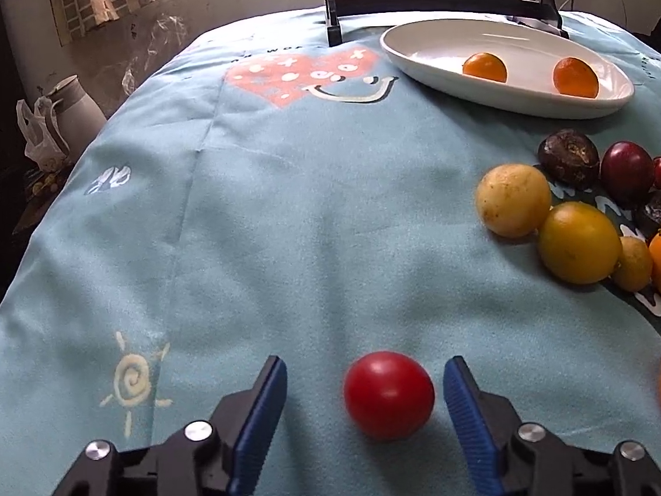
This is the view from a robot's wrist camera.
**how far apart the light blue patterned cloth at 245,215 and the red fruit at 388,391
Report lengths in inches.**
5 in

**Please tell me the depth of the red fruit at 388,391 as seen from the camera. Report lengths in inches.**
4 in

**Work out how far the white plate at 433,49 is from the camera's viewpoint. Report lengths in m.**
0.34 m

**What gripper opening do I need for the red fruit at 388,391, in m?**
0.03 m

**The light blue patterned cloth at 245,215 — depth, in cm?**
19 cm

